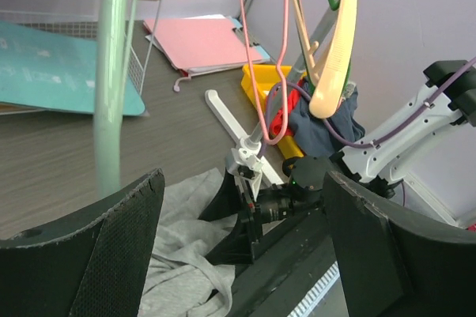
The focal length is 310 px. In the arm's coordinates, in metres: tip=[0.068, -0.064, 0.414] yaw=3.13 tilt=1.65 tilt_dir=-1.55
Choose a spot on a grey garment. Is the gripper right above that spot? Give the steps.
Grey garment: at (182, 279)
Spot straight below the gripper: below the picture
Gap right in the picture ~ 0.040 m
Gap up in the picture ~ 0.074 m
Picture right, in the arm's axes = (cos(yaw), sin(yaw)) = (cos(3.13), sin(3.13)) = (-1.000, 0.012)
Picture up, in the arm's axes = (-sin(yaw), cos(yaw)) = (-0.012, -1.000)
Move = gap right * picture right + gap up * picture up = 0.040 * (-1.000, 0.012) + 0.074 * (-0.012, -1.000) = (-0.041, -0.074) m
Target = tip + move = (0.068, -0.064) + (-0.041, -0.074) = (0.027, -0.138) m
Distance to move = sqrt((-0.041)**2 + (-0.074)**2) = 0.085 m
Lined up (within 0.02 m)? 0.085 >= 0.02, so no
